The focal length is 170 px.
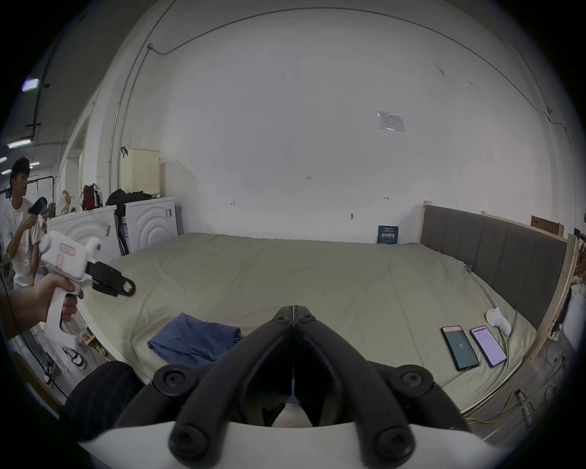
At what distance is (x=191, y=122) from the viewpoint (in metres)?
1.304

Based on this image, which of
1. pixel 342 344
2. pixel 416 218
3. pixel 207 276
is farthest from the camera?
pixel 416 218

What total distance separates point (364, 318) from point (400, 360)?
0.170 meters

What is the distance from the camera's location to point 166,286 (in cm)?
54.4

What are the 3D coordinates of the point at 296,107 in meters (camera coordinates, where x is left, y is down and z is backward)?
(-0.029, -1.013, -1.148)

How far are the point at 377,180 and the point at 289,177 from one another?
2.218ft

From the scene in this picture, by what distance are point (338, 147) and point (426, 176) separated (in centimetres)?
76.8

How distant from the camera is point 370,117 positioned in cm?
106.8

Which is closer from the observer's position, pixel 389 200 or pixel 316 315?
pixel 316 315

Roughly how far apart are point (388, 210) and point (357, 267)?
2.343 ft

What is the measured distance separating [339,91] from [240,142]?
925 mm

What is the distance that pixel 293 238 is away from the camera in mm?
1387

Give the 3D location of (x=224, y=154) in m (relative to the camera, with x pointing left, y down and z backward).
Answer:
(0.594, -0.698, -1.329)

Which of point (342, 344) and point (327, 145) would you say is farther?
point (327, 145)

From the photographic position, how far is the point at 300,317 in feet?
0.302

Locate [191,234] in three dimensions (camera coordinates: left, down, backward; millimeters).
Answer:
(874, 2, -1328)

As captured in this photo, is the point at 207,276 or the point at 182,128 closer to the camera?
the point at 207,276

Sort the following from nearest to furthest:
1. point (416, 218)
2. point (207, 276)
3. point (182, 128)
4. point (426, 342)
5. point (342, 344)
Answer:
1. point (342, 344)
2. point (426, 342)
3. point (207, 276)
4. point (416, 218)
5. point (182, 128)

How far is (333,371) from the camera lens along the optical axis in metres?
0.052

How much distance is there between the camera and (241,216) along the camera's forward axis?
1.422m

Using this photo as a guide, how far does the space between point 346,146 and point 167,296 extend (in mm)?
1401

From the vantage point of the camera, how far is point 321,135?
117.4 centimetres

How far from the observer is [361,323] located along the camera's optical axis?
16.32 inches
